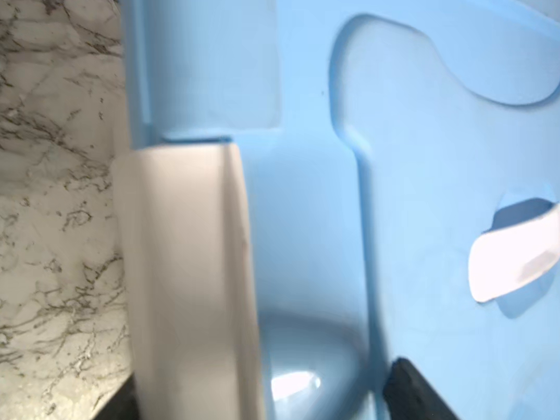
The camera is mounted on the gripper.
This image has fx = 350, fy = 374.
The white handle at column 517, row 252: nearer than 9 centimeters to the end effector's fingertips? Answer yes or no. No.
Figure out the distance from the fingertips to the blue lid. Reply in plain English. 8.7 centimeters in a straight line.
